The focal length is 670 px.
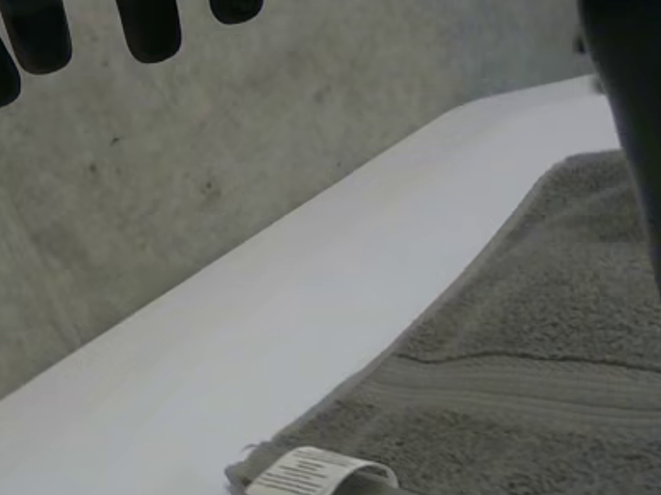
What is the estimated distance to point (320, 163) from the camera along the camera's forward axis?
33.56 inches

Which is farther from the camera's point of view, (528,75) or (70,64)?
(528,75)

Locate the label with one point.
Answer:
(308, 480)

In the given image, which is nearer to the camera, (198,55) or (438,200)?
(438,200)

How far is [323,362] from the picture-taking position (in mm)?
430

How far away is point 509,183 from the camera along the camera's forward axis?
23.75 inches

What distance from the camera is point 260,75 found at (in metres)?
0.794

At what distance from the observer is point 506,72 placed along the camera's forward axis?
109.9 cm

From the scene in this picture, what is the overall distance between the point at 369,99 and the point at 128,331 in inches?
18.17

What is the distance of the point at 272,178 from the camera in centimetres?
80.5

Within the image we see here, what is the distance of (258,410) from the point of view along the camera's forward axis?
405mm

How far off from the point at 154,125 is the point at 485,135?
373mm

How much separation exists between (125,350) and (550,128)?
470 millimetres

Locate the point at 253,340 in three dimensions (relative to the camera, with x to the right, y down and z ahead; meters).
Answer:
(-0.059, 0.070, 0.504)

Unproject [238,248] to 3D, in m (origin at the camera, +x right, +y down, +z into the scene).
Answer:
(-0.105, 0.001, 0.755)

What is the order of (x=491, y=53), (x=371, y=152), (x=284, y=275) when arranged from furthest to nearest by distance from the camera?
(x=491, y=53), (x=371, y=152), (x=284, y=275)

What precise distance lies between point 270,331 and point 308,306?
38mm

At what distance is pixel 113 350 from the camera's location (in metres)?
0.602
